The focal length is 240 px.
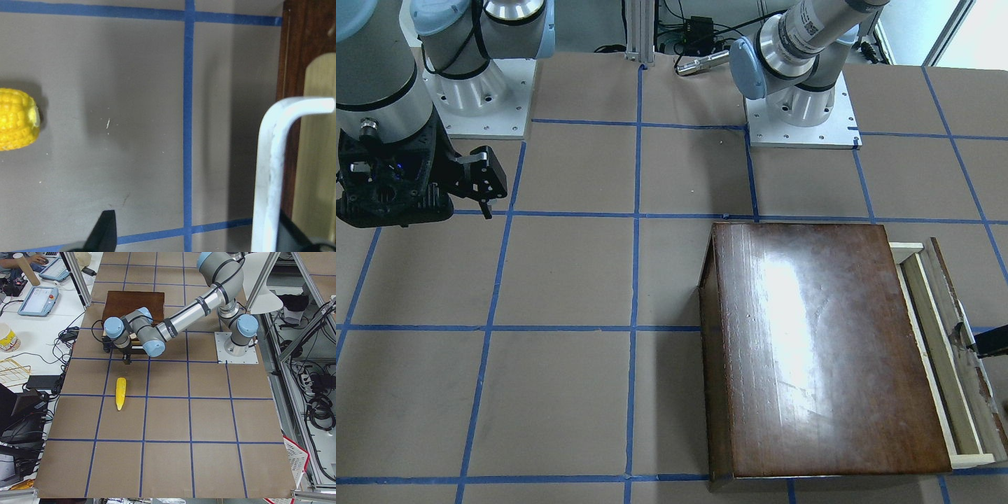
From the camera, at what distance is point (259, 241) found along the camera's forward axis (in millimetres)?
148

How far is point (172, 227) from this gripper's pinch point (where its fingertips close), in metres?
0.139

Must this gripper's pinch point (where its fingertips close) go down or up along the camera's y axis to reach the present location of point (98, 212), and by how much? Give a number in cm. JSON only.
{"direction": "down", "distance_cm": 3.4}

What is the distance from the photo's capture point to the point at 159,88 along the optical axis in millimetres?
249

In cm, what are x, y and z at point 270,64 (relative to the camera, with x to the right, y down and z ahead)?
(11.4, -7.1, 27.4)

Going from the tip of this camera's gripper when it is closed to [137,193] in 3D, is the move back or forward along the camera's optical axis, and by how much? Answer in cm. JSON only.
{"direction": "forward", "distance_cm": 10.6}

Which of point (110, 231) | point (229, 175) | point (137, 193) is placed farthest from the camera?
point (229, 175)

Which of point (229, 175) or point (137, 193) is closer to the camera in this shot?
point (137, 193)

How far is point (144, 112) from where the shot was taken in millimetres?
250

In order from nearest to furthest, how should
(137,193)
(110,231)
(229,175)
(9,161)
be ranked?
(110,231) < (9,161) < (137,193) < (229,175)

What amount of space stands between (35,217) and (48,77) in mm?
141

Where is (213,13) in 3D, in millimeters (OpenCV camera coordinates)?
(45, -115, 247)

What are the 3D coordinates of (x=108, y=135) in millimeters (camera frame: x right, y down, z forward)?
(-62, 8, 246)

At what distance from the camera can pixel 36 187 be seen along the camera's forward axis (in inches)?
9.43

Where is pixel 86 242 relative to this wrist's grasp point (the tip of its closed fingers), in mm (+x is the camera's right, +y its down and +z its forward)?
(-50, -4, -48)

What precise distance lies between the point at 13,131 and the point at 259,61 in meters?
0.247

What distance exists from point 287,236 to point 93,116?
191 mm

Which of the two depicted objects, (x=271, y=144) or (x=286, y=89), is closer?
(x=271, y=144)

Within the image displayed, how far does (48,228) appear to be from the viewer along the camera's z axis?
250 millimetres

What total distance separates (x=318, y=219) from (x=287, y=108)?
85 millimetres

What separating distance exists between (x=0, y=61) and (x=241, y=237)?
0.327m

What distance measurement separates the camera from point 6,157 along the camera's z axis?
22.8 centimetres

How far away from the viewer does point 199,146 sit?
10.73 inches

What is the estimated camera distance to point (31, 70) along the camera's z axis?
0.218 m

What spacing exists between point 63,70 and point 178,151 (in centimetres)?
14.0

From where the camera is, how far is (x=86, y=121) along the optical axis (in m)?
0.239

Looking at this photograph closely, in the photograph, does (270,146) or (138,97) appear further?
(138,97)
